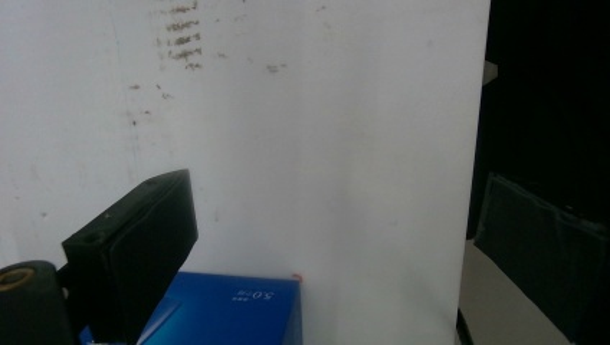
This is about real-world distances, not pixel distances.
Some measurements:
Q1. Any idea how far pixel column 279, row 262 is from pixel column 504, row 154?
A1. 278mm

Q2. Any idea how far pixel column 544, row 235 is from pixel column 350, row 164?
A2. 193mm

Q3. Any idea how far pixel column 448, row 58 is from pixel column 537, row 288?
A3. 205mm

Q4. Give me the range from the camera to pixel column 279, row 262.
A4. 292mm

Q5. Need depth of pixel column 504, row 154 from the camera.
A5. 353mm

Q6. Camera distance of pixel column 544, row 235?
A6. 71mm

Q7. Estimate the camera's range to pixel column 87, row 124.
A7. 289mm

